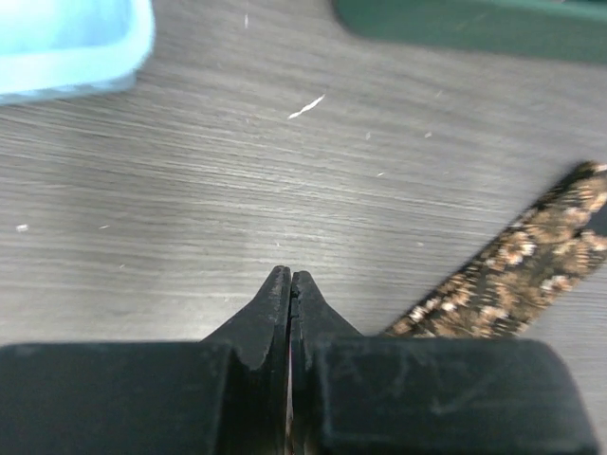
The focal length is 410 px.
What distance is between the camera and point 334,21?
236 mm

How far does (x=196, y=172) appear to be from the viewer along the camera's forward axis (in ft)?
0.715

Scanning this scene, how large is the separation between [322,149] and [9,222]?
165 mm

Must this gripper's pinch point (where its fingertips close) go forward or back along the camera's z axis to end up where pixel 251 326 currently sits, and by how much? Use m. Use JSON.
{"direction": "back", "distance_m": 0.058}

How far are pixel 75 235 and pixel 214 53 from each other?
0.118 metres

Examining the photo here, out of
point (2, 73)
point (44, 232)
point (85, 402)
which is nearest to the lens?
point (85, 402)

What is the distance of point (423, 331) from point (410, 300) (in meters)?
0.021

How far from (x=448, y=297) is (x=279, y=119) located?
6.19 inches

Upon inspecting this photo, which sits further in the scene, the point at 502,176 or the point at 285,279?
the point at 502,176

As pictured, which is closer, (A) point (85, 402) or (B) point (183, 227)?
(A) point (85, 402)

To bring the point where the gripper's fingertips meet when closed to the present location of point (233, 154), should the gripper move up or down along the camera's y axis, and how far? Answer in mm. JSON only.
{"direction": "up", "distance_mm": 59}

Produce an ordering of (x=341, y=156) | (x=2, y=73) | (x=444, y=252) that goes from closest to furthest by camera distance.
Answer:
(x=2, y=73), (x=341, y=156), (x=444, y=252)

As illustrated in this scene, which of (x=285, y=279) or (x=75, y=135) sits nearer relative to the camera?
(x=285, y=279)

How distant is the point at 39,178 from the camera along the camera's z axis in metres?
0.194

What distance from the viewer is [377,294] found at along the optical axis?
0.854 ft

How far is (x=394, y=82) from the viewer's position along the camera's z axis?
0.825 ft

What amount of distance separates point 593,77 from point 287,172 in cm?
24.7

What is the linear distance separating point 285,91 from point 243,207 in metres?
0.069

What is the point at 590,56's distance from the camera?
0.885ft

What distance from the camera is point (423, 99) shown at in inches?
10.19

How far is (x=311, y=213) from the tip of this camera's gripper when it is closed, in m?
0.096

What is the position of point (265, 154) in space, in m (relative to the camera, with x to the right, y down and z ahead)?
(-0.021, -0.041, 0.229)

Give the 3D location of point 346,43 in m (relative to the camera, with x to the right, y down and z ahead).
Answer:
(0.025, -0.107, 0.239)

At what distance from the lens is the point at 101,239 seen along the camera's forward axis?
205mm

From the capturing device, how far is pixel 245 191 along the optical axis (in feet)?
0.745

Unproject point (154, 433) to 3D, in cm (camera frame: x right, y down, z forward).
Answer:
(-1.1, 1.5, 3.0)

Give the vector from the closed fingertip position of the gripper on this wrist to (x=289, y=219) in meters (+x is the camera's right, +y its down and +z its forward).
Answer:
(-0.003, -0.023, 0.088)
